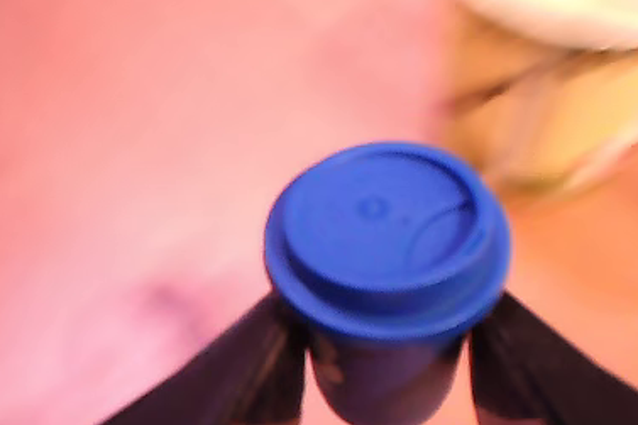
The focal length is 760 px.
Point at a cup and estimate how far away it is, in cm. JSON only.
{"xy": [386, 239], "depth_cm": 10.1}
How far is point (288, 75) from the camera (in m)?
0.305
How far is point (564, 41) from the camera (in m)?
0.205
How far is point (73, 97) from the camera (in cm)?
28.8
